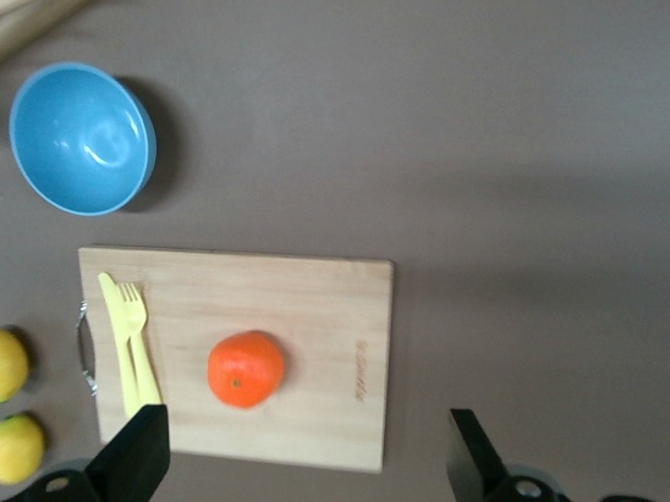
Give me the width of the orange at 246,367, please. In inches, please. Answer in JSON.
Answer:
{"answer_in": 2.9}
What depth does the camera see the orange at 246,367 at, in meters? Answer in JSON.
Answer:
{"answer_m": 0.451}
